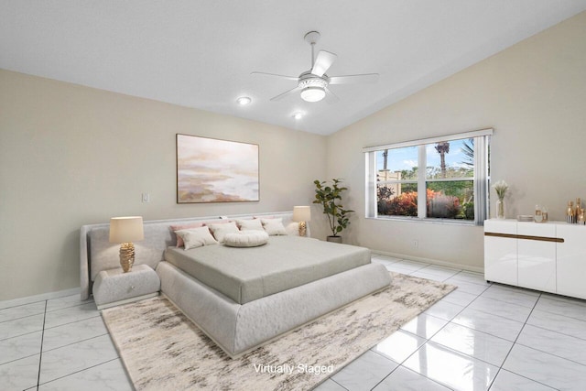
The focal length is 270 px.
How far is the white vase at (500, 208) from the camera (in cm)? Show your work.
Edge pixels: (500, 199), (500, 218)
Actual span ≈ 26.3 cm
Span in pixels = 218 - 199 = 19 px
Distance from the camera = focal length * actual span / span in pixels = 270 * 26.3 / 19 = 373.7 cm
